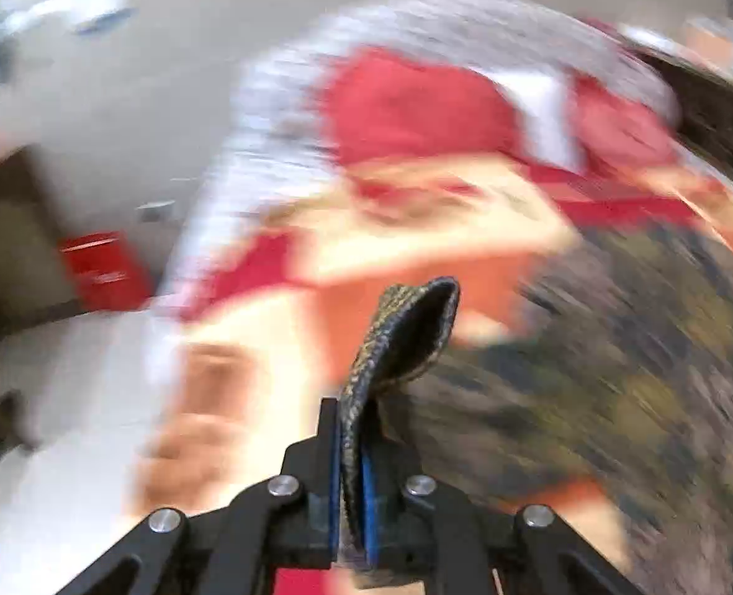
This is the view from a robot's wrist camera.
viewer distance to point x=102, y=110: 934 millimeters
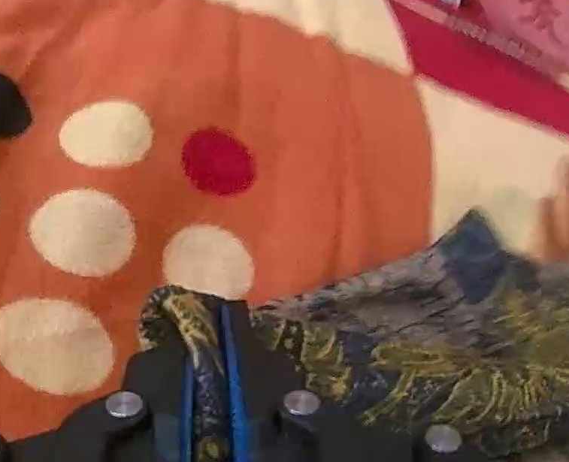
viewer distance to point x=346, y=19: 246 millimeters
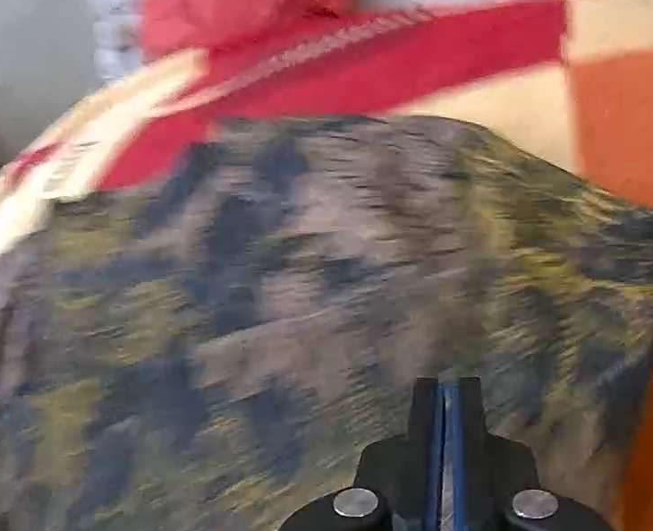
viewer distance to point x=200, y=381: 180 millimeters
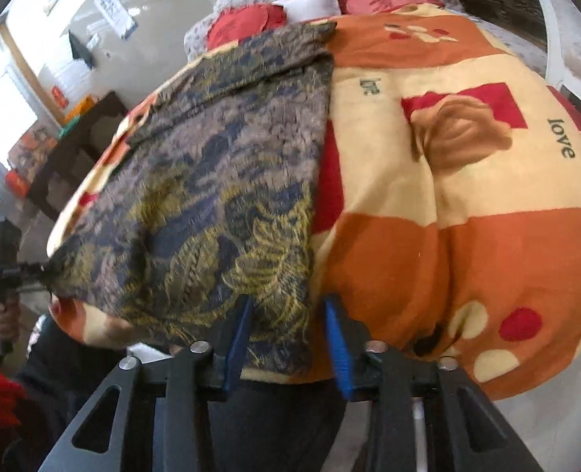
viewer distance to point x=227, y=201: 147 millimeters
